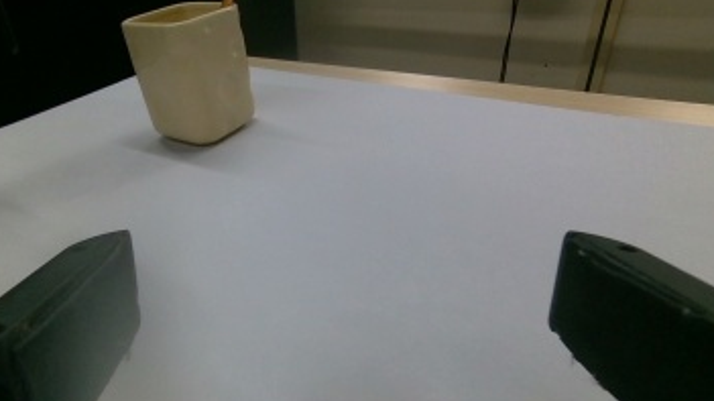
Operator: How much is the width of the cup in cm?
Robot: That'd be about 10.0 centimeters.
